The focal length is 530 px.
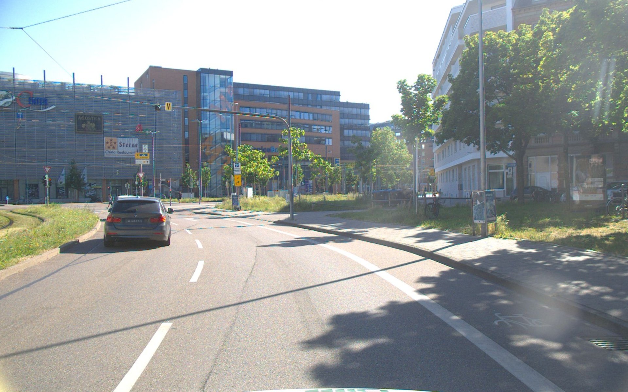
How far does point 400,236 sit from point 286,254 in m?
4.57

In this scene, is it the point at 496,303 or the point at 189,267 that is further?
the point at 189,267

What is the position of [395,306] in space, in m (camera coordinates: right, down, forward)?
(1.03, 1.47, 7.14)

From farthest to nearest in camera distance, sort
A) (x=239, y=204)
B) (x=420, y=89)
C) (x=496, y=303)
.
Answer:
(x=239, y=204) > (x=420, y=89) > (x=496, y=303)

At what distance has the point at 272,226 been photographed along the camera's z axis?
24.7 meters

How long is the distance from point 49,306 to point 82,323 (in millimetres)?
1303

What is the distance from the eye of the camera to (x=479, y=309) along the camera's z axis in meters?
6.99

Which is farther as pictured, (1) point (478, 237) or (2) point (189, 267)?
(1) point (478, 237)

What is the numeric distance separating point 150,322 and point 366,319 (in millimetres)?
2611

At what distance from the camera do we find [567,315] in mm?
6697

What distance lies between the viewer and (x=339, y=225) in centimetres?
2281

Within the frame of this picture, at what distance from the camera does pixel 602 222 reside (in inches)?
651

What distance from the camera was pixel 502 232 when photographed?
14648mm

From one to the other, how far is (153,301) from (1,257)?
5086 mm

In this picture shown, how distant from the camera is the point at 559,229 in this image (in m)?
15.8

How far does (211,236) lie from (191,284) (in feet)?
34.8

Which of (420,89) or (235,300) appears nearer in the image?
(235,300)

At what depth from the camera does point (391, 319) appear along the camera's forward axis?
647cm

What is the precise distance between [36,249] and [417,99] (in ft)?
51.0

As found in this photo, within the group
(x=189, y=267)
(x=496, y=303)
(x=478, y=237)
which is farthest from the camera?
(x=478, y=237)

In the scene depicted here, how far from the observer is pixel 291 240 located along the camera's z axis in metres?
17.3

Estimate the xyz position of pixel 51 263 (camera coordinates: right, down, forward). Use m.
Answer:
(-5.97, 1.51, 11.77)

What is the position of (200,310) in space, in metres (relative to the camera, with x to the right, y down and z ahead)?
(-1.56, 1.48, 6.95)
